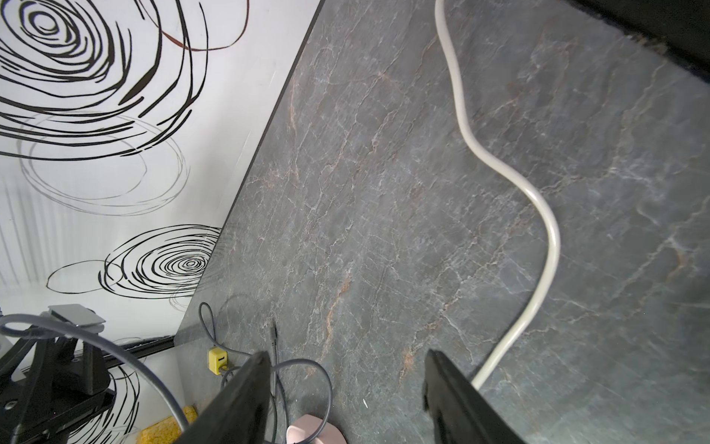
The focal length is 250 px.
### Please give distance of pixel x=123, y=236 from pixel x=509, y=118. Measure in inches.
25.8 in

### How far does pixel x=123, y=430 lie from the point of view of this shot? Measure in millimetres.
704 mm

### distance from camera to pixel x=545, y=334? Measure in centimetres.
17.6 cm

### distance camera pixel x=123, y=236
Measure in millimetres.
485 mm

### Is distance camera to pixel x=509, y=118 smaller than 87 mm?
No

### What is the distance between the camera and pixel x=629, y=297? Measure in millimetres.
150 mm

